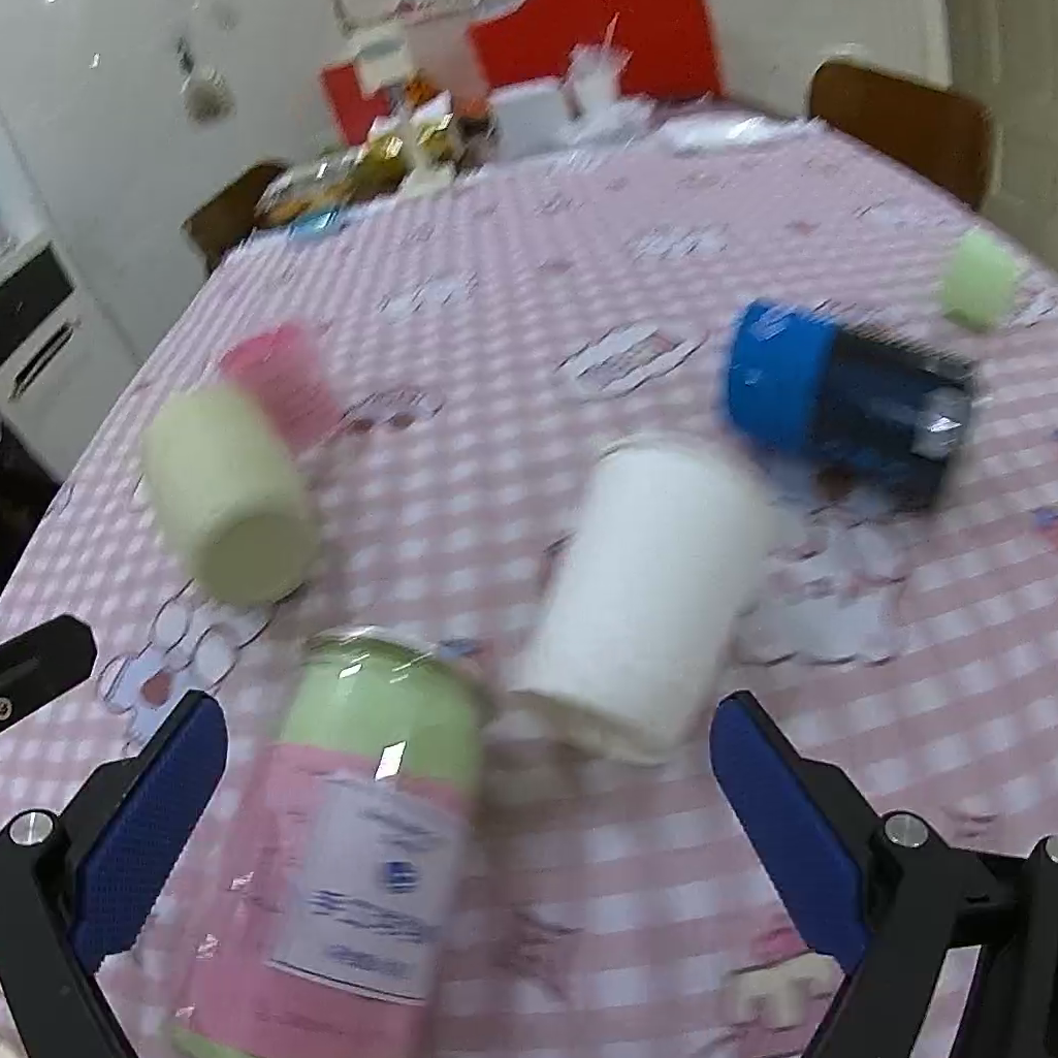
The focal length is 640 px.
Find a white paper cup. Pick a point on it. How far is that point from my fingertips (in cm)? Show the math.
Where the fingertips would meet: pixel (470, 698), depth ≈ 12.9 cm
White paper cup: pixel (640, 600), depth ≈ 17.4 cm
Forward = object depth − fingertip depth = 17.4 − 12.9 = 4.5 cm
Right of the fingertips ≈ 4.8 cm
Down from the fingertips ≈ -1.5 cm
Distance = √(forward² + right² + down²) = √(4.5² + 4.8² + (-1.5)²) = 6.7 cm
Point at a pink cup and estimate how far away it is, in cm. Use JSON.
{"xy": [279, 378], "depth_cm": 34.1}
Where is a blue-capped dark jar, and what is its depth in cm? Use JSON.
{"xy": [846, 404], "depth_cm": 21.1}
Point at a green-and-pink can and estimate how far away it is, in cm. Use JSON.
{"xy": [356, 873], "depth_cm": 13.5}
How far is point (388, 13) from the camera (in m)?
0.923
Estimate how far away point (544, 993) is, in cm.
14.9
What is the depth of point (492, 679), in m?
0.233
